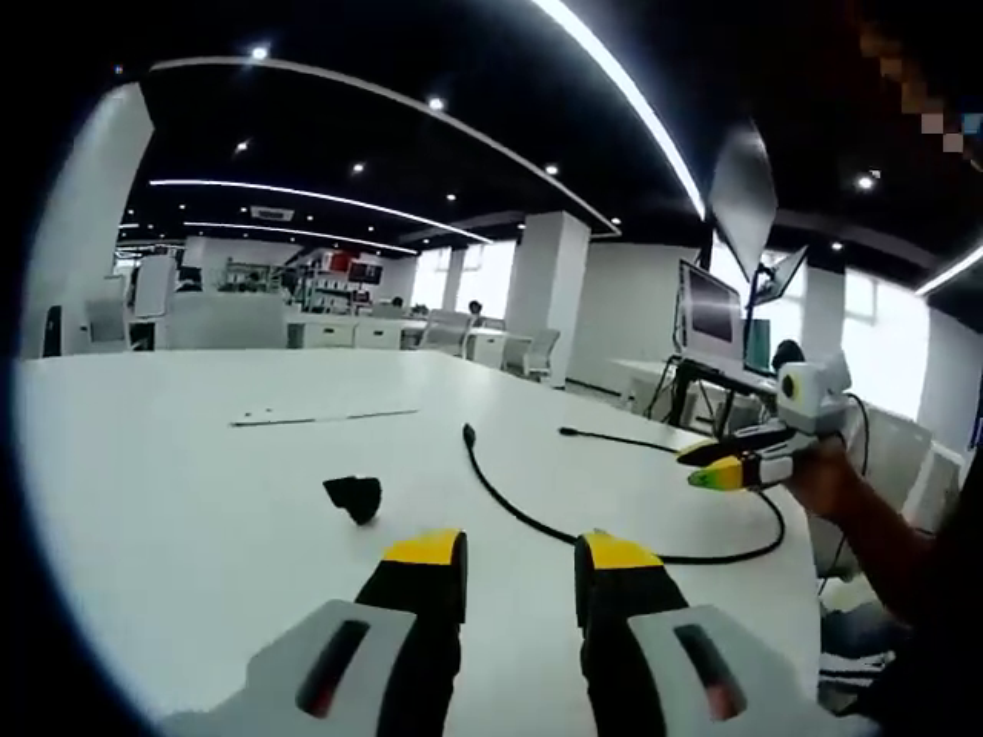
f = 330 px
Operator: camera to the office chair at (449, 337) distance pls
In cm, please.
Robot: 278.5 cm
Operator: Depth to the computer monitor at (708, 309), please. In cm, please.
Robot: 69.7 cm
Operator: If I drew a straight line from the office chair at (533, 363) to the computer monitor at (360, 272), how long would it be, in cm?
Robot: 341.3 cm
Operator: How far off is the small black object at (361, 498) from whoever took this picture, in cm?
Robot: 20.9 cm
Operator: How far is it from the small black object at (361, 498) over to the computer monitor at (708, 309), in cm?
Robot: 82.2 cm
